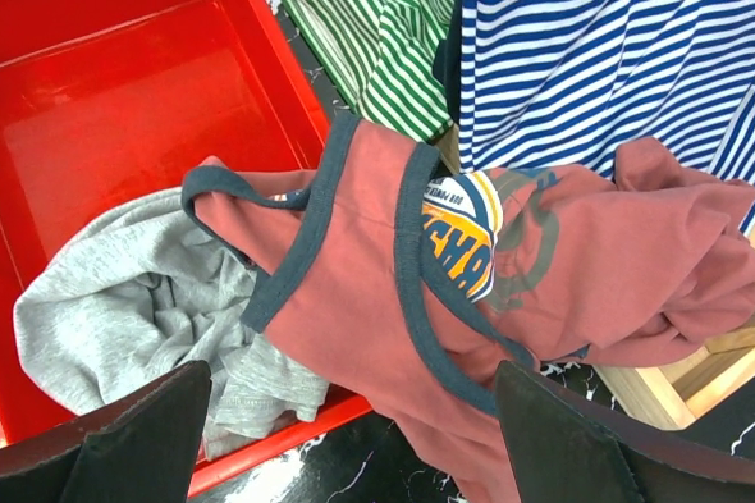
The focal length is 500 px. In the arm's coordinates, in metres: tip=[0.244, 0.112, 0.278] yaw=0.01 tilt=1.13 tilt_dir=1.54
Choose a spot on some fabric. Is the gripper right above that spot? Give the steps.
Fabric: pixel (142, 296)
Going straight down, the gripper lands at: (331, 410)
Gap right in the picture ≈ -0.139 m
Gap up in the picture ≈ 0.084 m
Picture right, in the arm's axes = (cos(yaw), sin(yaw)) = (cos(0.01), sin(0.01)) = (1.000, 0.010)
Picture up, in the arm's axes = (-sin(yaw), cos(yaw)) = (-0.010, 1.000)
Move = gap right · picture right + gap up · picture up = -0.139 · (1.000, 0.010) + 0.084 · (-0.010, 1.000) = (-0.140, 0.083) m
Goal = tip + move = (0.244, 0.112) + (-0.140, 0.083) = (0.104, 0.195) m
Distance to move = √((-0.140)² + 0.083²) = 0.163 m
Lined up (within 0.02 m)? 0.163 ≥ 0.02, so no
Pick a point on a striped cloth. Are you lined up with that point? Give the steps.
Striped cloth: pixel (373, 42)
Going straight down, the gripper lands at: (331, 410)
Gap right in the picture ≈ 0.037 m
Gap up in the picture ≈ 0.325 m
Picture right, in the arm's axes = (cos(yaw), sin(yaw)) = (cos(0.01), sin(0.01)) = (1.000, 0.010)
Picture up, in the arm's axes = (-sin(yaw), cos(yaw)) = (-0.010, 1.000)
Move = gap right · picture right + gap up · picture up = 0.037 · (1.000, 0.010) + 0.325 · (-0.010, 1.000) = (0.034, 0.325) m
Goal = tip + move = (0.244, 0.112) + (0.034, 0.325) = (0.278, 0.437) m
Distance to move = √(0.034² + 0.325²) = 0.327 m
Lined up (within 0.02 m)? 0.327 ≥ 0.02, so no
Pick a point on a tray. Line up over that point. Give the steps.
Tray: pixel (83, 103)
Going straight down, the gripper lands at: (331, 410)
Gap right in the picture ≈ -0.221 m
Gap up in the picture ≈ 0.275 m
Picture right, in the arm's axes = (cos(yaw), sin(yaw)) = (cos(0.01), sin(0.01)) = (1.000, 0.010)
Picture up, in the arm's axes = (-sin(yaw), cos(yaw)) = (-0.010, 1.000)
Move = gap right · picture right + gap up · picture up = -0.221 · (1.000, 0.010) + 0.275 · (-0.010, 1.000) = (-0.224, 0.273) m
Goal = tip + move = (0.244, 0.112) + (-0.224, 0.273) = (0.020, 0.385) m
Distance to move = √((-0.224)² + 0.273²) = 0.353 m
Lined up before the move (within 0.02 m)? 0.353 ≥ 0.02, so no
